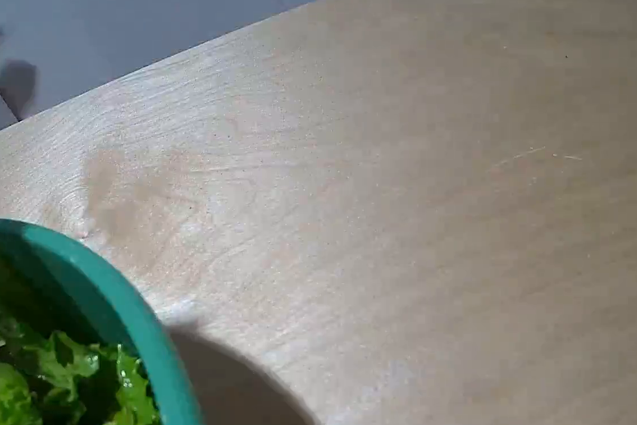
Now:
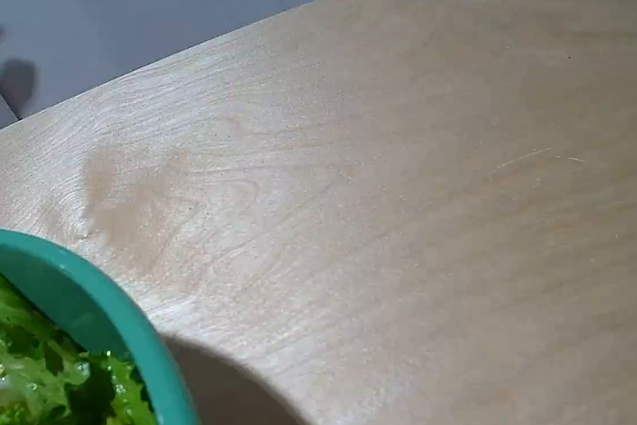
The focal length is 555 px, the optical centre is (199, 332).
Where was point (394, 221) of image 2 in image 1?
[392, 220]
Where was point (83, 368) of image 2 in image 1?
[92, 361]
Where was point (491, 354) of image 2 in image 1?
[488, 350]
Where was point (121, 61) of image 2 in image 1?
[121, 63]
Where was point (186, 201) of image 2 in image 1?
[187, 200]
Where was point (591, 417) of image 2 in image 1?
[588, 412]
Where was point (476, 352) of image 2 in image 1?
[474, 348]
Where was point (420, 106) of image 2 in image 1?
[418, 106]
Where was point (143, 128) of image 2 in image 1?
[143, 129]
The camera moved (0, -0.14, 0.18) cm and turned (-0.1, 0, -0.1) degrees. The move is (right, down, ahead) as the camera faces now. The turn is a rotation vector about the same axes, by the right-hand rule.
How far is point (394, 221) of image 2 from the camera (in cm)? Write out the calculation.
Same point in image 1: (392, 220)
Lens distortion: small
Without the rotation = (392, 220) rotated by (0.1, 0, 0.1) degrees = (392, 219)
Disparity in x = 392 - 394 = -2 px, too small to triangulate
Estimated depth ≈ 21.1 cm
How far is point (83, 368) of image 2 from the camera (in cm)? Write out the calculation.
Same point in image 1: (92, 361)
Lens distortion: small
Without the rotation = (92, 361) rotated by (0.1, 0, 0.1) degrees = (92, 360)
Disparity in x = 92 - 83 = 9 px, too small to triangulate
Estimated depth ≈ 13.1 cm
